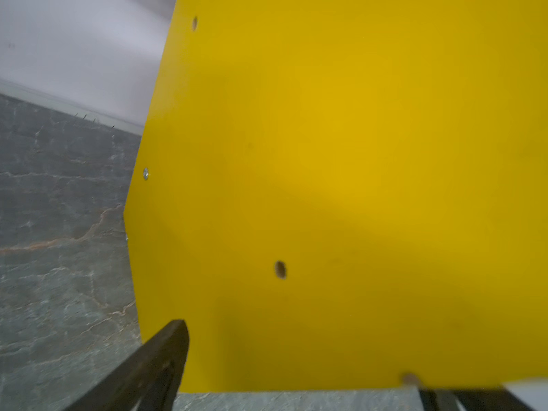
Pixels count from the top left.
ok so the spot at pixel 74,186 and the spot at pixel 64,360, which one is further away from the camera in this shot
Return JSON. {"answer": "spot at pixel 74,186"}
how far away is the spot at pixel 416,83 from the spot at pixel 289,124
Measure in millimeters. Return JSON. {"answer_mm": 38}
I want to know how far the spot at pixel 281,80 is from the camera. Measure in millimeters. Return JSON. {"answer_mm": 77}
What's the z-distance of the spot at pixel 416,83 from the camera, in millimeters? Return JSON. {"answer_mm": 45}
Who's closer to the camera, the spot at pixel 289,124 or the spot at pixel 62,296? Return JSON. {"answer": "spot at pixel 289,124"}
